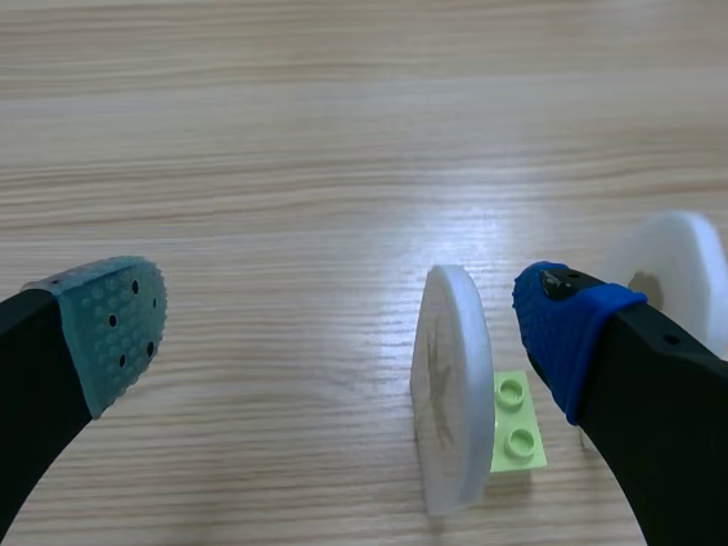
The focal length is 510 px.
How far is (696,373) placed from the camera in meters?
0.07

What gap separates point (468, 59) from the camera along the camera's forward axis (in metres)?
0.28

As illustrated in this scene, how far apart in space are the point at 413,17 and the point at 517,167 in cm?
12.5

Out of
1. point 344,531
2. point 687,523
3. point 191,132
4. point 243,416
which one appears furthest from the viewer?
point 191,132

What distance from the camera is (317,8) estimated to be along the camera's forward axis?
306mm

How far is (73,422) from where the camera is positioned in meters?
0.10

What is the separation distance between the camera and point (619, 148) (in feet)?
0.81

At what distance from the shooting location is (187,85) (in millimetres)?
278

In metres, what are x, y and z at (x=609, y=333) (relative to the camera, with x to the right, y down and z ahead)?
(0.044, 0.011, 0.089)

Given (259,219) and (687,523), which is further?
(259,219)

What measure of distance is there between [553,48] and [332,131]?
0.14 m

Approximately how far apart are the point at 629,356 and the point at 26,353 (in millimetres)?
102

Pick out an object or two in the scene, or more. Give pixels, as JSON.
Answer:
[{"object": "white leaf disc", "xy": [449, 391]}]

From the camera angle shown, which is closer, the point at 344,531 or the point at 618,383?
the point at 618,383

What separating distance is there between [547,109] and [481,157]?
5.0 centimetres

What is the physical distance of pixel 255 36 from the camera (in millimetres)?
295

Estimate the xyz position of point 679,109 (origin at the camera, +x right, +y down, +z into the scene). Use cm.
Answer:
(16.7, -8.7, 25.6)

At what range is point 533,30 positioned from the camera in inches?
11.38
